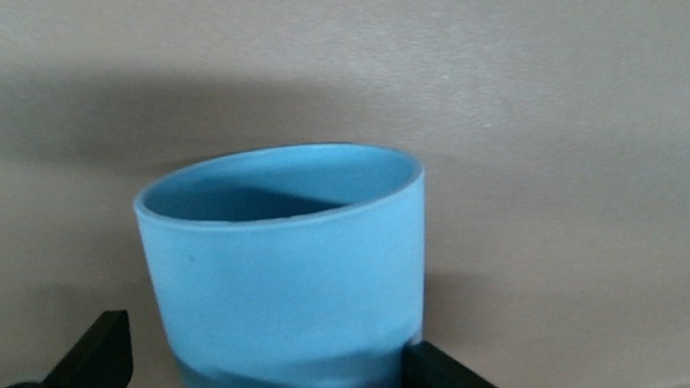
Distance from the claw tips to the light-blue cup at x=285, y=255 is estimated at 6 cm.
